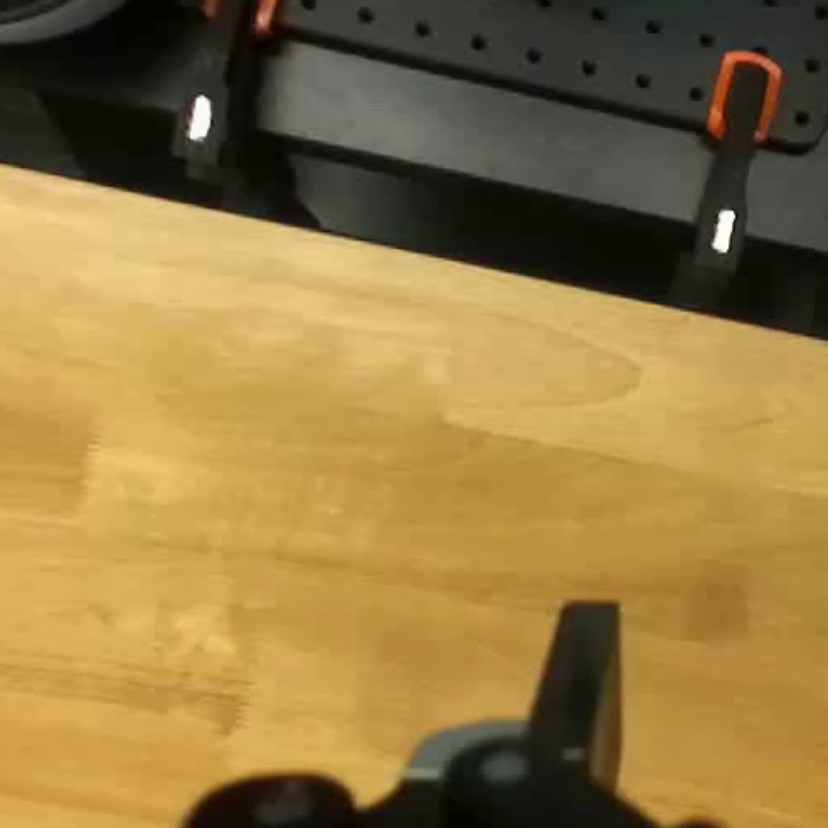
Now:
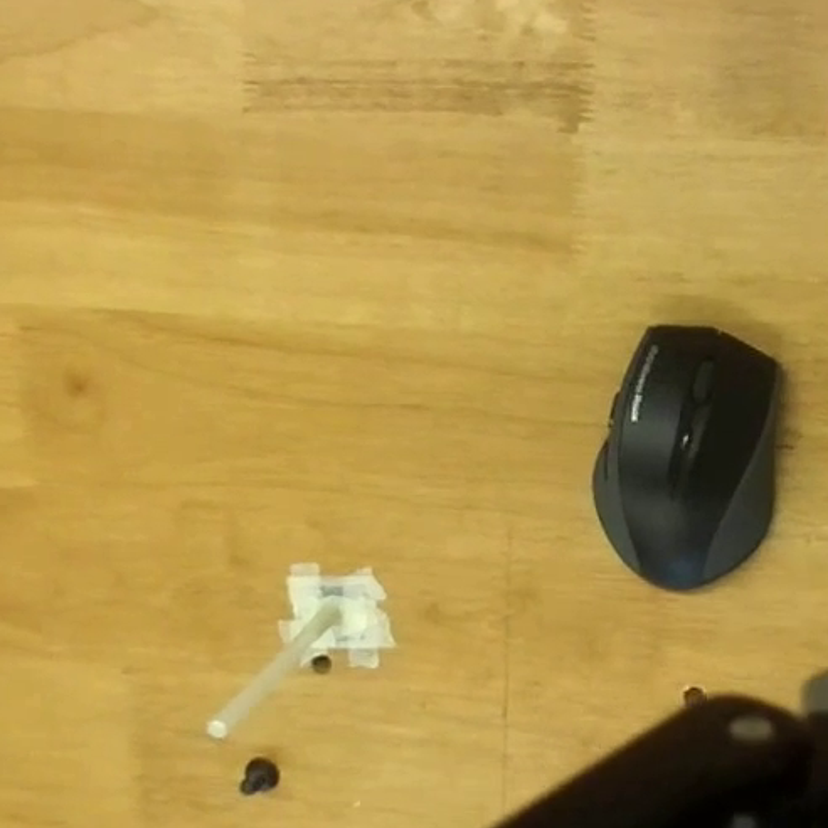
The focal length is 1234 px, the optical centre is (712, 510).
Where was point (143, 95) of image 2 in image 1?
out of view
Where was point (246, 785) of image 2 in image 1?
out of view
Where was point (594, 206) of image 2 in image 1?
hidden
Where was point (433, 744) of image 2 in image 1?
out of view
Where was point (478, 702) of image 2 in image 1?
out of view
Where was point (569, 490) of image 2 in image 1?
out of view
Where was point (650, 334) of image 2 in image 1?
out of view
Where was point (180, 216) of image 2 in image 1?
out of view
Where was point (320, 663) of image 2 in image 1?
out of view
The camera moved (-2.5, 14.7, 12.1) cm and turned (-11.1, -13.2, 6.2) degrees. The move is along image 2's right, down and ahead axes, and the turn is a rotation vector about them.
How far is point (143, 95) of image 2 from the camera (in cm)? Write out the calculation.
Same point in image 1: out of view, so can't triangulate
Estimated depth ≈ 48.0 cm
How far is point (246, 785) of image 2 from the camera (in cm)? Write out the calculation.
Same point in image 1: out of view, so can't triangulate
Estimated depth ≈ 53.7 cm
